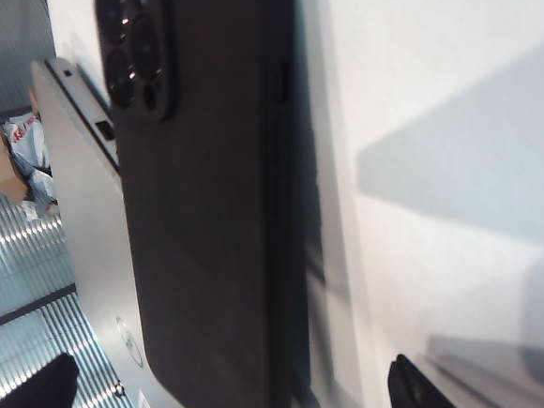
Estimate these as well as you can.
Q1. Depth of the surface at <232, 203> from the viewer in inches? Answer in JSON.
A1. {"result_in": 4.7}

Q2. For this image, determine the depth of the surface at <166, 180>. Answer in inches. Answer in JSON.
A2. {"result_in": 5.5}

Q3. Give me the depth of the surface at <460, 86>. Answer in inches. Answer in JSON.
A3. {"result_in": 2.8}

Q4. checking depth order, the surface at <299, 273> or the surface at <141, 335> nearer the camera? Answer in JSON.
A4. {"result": "surface at <299, 273>"}

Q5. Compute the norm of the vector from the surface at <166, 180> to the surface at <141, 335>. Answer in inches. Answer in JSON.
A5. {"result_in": 6.4}

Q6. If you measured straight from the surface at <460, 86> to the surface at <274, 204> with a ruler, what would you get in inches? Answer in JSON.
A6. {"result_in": 2.1}

